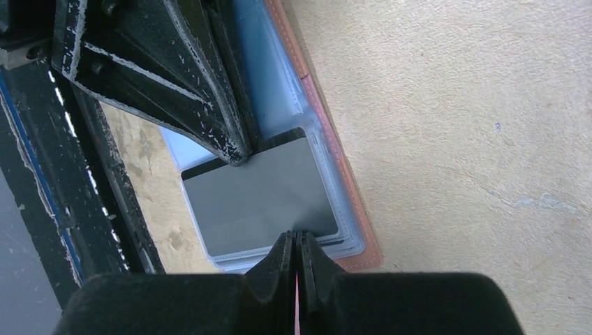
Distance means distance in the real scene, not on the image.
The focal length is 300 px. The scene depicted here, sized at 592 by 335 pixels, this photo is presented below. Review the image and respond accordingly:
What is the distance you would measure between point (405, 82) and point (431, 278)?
114mm

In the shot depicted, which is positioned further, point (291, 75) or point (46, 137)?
point (46, 137)

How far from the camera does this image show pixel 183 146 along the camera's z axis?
0.604 ft

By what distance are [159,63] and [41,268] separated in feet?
0.92

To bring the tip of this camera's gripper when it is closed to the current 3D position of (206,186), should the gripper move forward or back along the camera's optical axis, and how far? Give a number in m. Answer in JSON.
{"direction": "forward", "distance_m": 0.031}

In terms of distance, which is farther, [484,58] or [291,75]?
[291,75]

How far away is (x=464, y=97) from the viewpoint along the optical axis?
4.86 inches

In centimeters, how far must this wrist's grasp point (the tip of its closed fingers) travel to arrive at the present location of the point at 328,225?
1.9

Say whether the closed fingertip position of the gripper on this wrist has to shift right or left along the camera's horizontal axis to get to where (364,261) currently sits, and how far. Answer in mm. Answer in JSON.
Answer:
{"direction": "right", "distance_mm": 35}

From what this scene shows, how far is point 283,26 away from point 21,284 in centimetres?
37.1

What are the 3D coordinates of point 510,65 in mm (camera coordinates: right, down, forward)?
(80, -41, 115)

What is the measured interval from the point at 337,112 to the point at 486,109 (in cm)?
6.3

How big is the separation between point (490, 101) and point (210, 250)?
0.553 feet

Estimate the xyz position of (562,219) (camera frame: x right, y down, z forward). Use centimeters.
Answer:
(10.4, 1.9, 12.0)

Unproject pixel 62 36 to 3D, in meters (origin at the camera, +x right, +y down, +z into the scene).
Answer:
(-0.090, -0.050, 0.112)

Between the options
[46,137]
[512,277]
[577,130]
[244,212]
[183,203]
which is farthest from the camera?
[46,137]

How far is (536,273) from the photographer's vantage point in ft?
0.42

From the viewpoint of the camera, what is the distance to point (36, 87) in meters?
0.23

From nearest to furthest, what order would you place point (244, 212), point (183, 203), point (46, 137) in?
point (244, 212) < point (183, 203) < point (46, 137)

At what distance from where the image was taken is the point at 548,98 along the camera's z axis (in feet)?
0.37

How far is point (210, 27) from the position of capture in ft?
0.39

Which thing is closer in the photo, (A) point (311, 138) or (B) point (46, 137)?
(A) point (311, 138)

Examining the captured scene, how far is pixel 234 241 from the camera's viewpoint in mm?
178

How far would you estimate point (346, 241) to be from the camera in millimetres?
151

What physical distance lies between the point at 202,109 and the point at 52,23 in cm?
6.2

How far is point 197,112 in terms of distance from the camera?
13.8 cm

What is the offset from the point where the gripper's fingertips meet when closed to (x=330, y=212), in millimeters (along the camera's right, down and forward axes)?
(17, -15, 3)
